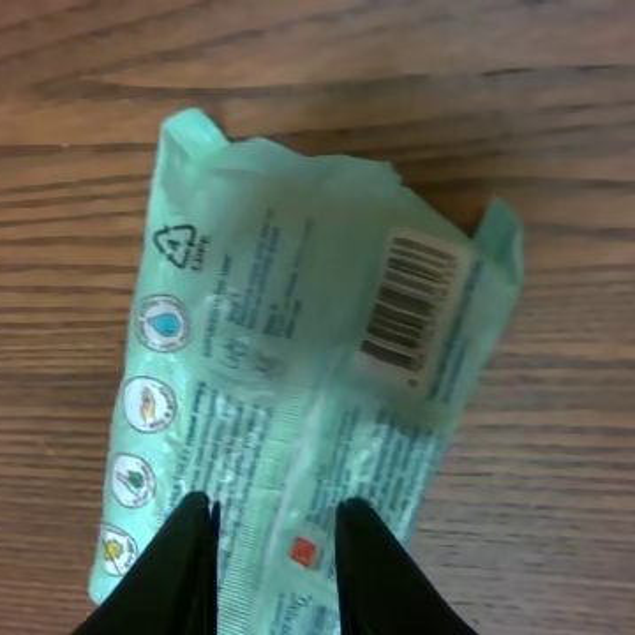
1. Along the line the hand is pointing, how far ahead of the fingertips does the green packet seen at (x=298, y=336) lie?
1.8 centimetres.
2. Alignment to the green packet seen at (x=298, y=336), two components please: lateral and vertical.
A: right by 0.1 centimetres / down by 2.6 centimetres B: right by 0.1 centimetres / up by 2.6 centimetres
B
